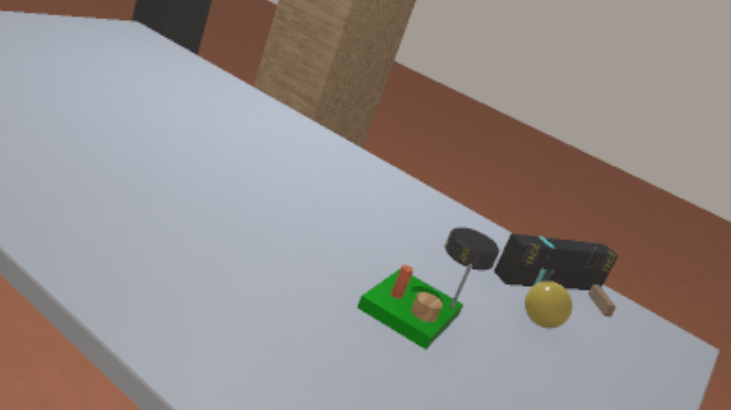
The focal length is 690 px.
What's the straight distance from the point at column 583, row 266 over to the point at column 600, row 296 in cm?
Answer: about 5.4 cm
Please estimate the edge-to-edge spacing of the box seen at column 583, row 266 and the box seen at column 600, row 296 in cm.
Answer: about 1.2 cm
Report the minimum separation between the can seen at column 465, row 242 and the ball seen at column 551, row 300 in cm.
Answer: about 9.9 cm
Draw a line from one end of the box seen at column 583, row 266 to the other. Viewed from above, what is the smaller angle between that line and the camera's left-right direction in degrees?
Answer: about 24 deg
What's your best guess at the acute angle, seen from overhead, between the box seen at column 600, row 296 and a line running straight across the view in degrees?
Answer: about 83 deg
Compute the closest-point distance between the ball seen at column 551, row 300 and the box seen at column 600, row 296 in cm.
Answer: about 13.0 cm
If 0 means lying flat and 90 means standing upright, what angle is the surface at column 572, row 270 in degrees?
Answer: about 90 deg
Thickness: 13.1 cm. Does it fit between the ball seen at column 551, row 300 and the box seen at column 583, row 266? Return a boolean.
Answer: false
